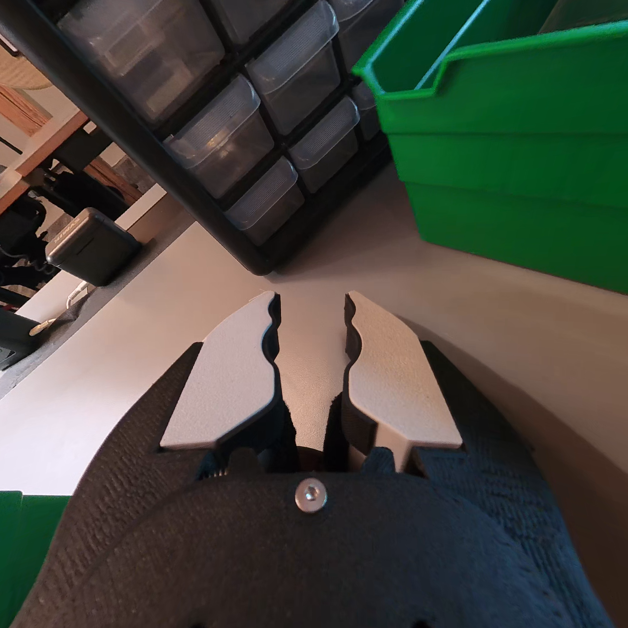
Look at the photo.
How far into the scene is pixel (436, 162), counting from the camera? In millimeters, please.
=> 112 mm
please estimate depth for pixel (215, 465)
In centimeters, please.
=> 6.4 cm
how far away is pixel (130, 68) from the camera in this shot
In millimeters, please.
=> 113 mm
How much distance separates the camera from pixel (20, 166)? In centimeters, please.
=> 107.3 cm
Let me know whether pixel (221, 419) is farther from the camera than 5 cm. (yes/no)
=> yes
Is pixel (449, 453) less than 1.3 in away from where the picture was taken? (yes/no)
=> no
